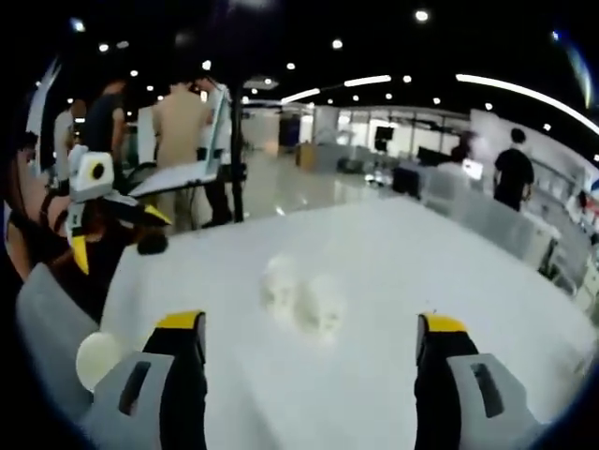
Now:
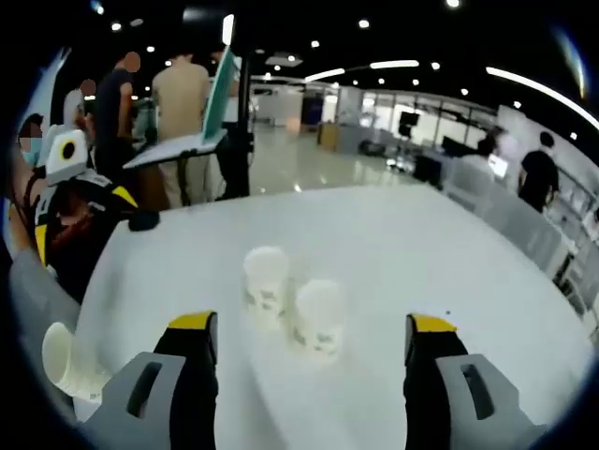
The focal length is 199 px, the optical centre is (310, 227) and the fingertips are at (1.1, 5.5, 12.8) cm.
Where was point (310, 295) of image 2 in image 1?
[311, 304]
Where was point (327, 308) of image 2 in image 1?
[326, 314]
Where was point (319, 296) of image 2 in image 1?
[319, 304]
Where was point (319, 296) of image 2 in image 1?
[319, 304]
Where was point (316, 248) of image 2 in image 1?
[313, 262]
